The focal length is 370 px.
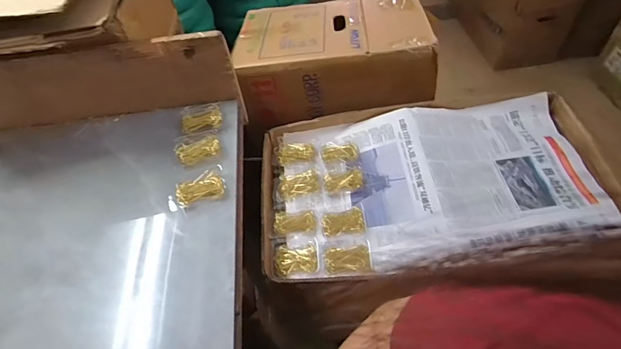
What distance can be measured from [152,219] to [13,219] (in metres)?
0.23

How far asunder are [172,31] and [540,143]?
84.9 cm

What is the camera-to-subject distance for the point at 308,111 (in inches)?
36.19

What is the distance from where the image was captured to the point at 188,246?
1.767 feet

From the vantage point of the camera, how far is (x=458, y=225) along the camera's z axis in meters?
0.61

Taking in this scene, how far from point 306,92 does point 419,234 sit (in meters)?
0.44

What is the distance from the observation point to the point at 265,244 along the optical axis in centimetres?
62.2

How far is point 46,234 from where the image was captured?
1.868ft

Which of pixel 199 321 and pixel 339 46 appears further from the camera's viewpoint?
pixel 339 46

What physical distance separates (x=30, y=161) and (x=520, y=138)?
3.050 feet

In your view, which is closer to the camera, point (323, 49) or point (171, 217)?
point (171, 217)

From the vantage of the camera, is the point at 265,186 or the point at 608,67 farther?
the point at 608,67

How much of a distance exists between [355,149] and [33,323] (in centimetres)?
57.9

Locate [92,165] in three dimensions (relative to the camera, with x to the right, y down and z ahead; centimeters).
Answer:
(-39.0, -1.6, 65.4)

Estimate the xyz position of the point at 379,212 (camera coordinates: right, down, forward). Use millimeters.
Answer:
(126, 70, 665)

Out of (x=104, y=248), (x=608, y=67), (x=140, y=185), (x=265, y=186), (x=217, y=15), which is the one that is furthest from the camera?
(x=608, y=67)

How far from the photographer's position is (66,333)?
1.567 ft

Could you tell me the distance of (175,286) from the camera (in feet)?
1.66

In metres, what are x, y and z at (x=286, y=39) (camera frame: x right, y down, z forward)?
(-0.060, -0.337, 0.913)

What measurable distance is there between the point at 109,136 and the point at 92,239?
0.734 ft

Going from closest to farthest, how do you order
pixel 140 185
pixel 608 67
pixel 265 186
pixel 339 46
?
pixel 140 185 < pixel 265 186 < pixel 339 46 < pixel 608 67

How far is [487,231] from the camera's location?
0.60 m

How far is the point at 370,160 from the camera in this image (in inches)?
28.37
